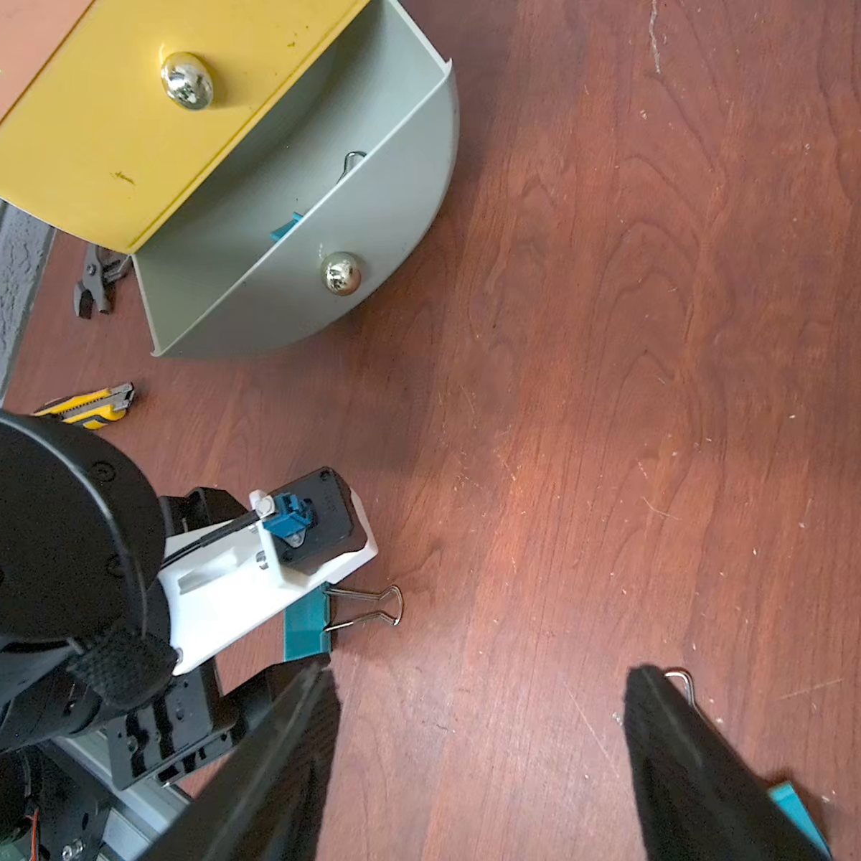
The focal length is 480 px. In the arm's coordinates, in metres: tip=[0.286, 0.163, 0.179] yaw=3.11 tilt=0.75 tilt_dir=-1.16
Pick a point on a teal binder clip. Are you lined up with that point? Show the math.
Teal binder clip: at (311, 626)
Spot straight below the gripper: (609, 597)
Gap right in the image ≈ -0.182 m
Gap up in the image ≈ -0.025 m
Image right, in the arm's axes = (cos(yaw), sin(yaw)) = (cos(3.11), sin(3.11)) = (-1.000, 0.032)
Image up, in the arm's axes = (-sin(yaw), cos(yaw)) = (-0.032, -1.000)
Move = gap right × image right + gap up × image up = -0.182 × (-1.000, 0.032) + (-0.025) × (-0.032, -1.000) = (0.183, 0.019) m
Goal = tip + move = (0.286, 0.163) + (0.183, 0.019) = (0.469, 0.182) m
Distance to move = √(0.183² + 0.019²) = 0.184 m
Lined up (within 0.02 m)? 0.184 ≥ 0.02, so no
